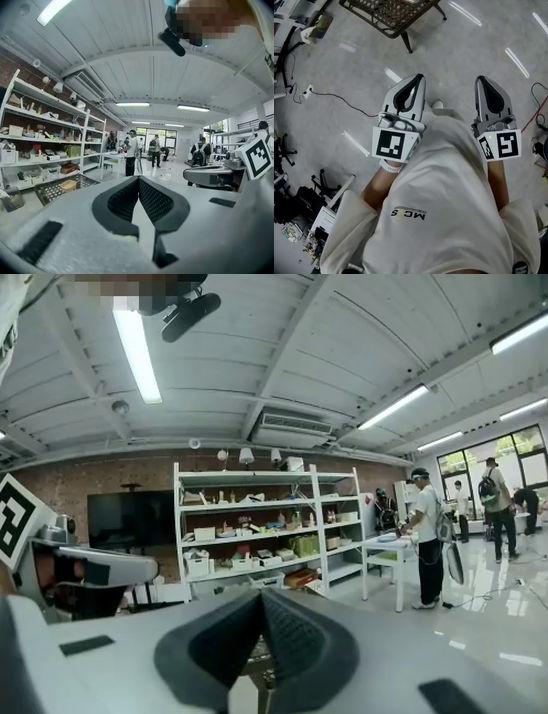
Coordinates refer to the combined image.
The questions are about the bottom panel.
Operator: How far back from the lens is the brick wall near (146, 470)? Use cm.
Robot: Roughly 228.3 cm.
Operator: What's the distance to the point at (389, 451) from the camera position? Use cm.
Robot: Roughly 417.3 cm.
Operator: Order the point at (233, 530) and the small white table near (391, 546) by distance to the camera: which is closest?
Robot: The small white table near (391, 546).
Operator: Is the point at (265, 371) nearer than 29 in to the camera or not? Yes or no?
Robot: No.
